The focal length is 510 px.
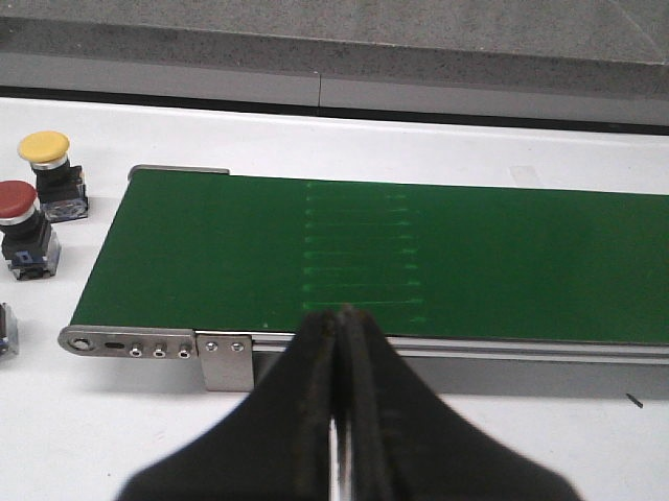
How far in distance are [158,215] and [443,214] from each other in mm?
218

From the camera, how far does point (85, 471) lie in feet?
1.046

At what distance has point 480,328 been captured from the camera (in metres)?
0.330

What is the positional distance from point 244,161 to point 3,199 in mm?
227

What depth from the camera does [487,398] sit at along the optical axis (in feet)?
1.222

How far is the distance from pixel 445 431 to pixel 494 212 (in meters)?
0.361

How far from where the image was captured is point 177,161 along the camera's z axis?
0.532 m

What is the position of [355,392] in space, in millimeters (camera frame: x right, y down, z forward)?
(3, 27, 83)

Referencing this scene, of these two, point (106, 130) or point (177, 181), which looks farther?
point (106, 130)

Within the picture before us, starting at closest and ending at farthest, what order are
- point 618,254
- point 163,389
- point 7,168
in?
point 163,389, point 618,254, point 7,168

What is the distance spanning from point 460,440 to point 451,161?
1.722 feet

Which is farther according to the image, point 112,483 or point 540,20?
point 540,20

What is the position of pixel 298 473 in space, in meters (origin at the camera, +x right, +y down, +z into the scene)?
(-0.004, 0.029, 0.060)

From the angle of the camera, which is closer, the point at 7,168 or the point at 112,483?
the point at 112,483

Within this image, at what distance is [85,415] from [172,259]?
0.117 m

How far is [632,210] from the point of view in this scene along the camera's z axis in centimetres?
42.3

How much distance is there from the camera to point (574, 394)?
1.246ft

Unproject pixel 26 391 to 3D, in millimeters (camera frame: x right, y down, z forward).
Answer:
(-210, 112, 351)

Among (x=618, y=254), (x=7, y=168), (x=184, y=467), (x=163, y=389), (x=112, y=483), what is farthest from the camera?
(x=7, y=168)

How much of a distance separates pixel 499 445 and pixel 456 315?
27.7 cm

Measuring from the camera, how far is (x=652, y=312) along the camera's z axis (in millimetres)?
348

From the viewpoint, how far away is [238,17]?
558 millimetres

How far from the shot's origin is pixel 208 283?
0.341 metres
